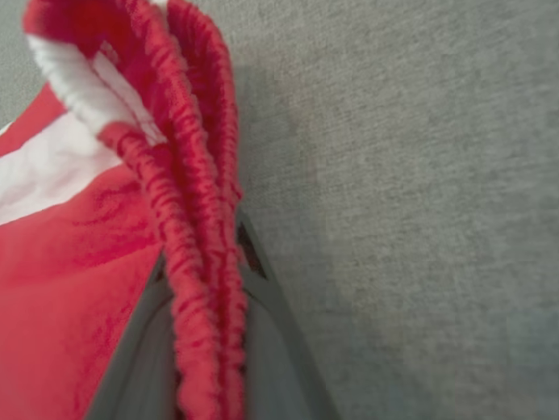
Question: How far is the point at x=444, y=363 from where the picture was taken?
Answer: It's about 98 millimeters away.

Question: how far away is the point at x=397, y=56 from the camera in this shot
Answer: 109 millimeters, roughly.

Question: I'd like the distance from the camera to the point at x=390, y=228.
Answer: Depth: 105 millimeters.

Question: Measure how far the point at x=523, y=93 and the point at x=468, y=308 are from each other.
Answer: Straight line: 49 millimeters.

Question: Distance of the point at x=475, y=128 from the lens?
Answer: 100 millimeters.

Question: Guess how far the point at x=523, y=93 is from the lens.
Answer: About 97 millimeters.

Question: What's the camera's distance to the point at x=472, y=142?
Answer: 100 millimeters.

